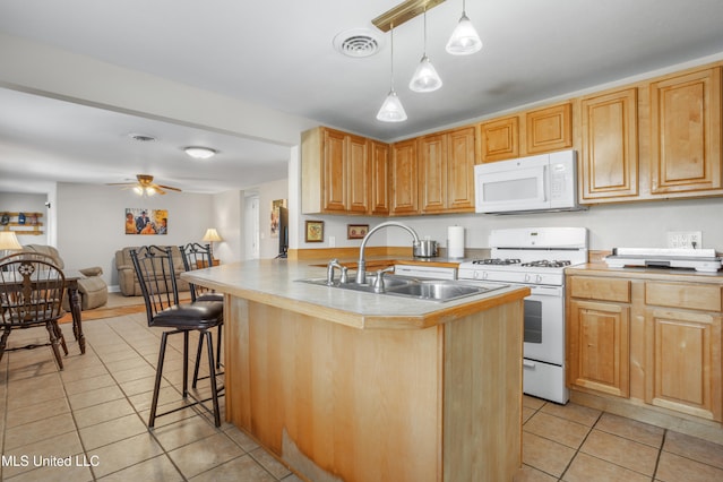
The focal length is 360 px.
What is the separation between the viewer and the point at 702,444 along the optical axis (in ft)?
6.37

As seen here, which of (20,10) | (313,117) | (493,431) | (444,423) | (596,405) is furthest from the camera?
(313,117)

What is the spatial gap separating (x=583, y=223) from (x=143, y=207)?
8407 millimetres

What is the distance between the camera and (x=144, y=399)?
2424 mm

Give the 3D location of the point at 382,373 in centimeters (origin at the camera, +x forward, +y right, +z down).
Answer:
(129, 8, 47)

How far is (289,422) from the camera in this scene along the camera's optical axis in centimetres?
167

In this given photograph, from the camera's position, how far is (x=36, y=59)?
7.30 ft

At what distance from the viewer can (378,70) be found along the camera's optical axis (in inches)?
103

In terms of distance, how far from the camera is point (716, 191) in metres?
2.22

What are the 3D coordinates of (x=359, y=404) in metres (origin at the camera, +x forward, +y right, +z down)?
(1.36, -0.01, 0.62)

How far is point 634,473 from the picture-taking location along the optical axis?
1.68 meters

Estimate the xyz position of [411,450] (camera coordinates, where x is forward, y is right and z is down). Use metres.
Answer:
(1.21, 0.17, 0.71)

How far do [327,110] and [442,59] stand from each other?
1328 mm

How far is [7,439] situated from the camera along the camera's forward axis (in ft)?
6.44

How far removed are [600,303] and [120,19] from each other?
3.30 m

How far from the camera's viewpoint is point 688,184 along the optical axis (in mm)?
2302

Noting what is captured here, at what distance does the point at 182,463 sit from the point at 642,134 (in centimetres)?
340

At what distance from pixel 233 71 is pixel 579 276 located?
9.23 ft

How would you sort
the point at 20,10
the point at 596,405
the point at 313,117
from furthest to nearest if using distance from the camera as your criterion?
the point at 313,117
the point at 596,405
the point at 20,10

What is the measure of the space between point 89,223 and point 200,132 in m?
5.07

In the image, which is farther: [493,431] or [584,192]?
[584,192]

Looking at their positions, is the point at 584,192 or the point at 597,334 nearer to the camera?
the point at 597,334

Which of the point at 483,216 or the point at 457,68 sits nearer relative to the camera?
the point at 457,68
